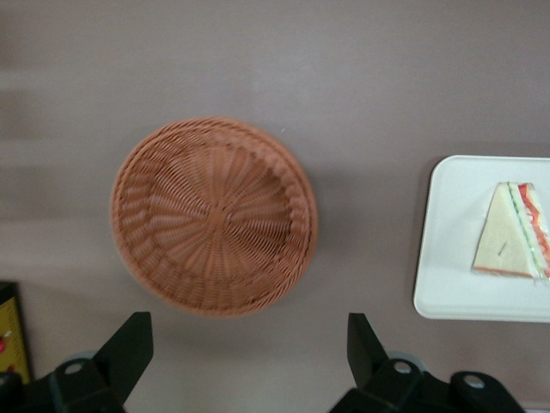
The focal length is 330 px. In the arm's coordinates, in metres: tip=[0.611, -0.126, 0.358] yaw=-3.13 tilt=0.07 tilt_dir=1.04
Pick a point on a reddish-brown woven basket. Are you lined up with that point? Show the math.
Reddish-brown woven basket: at (215, 215)
Going straight down, the gripper lands at: (276, 194)
Offset right in the picture: about -0.093 m
Offset up in the picture: about -0.033 m
Picture right, in the arm's axes = (cos(yaw), sin(yaw)) = (cos(-3.13), sin(-3.13)) = (-1.000, -0.012)
Picture up, in the arm's axes = (-sin(yaw), cos(yaw)) = (0.012, -1.000)
Move = offset right * picture right + offset up * picture up = -0.093 * (-1.000, -0.012) + (-0.033) * (0.012, -1.000) = (0.093, 0.034) m
New position = tip + move = (0.611, -0.126) + (0.093, 0.034) = (0.704, -0.092) m
Length of the move = sqrt(0.093^2 + 0.034^2) = 0.099 m
Lined up (within 0.02 m)? 0.099 >= 0.02, so no
